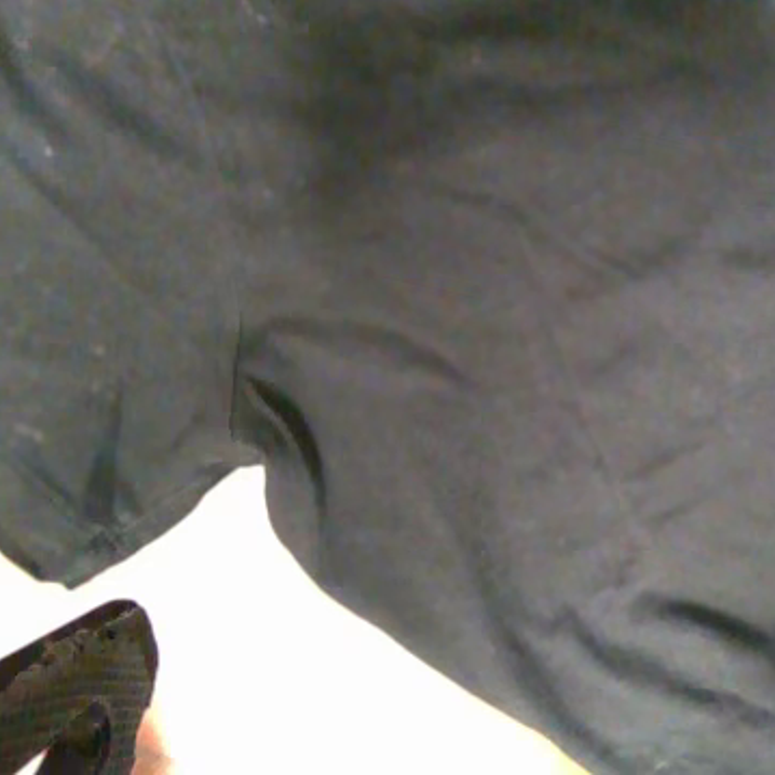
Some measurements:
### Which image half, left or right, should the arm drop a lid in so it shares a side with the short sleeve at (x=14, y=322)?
Left

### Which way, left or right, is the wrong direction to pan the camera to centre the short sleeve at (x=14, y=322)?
Right

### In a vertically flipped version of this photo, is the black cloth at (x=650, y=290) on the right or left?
Right

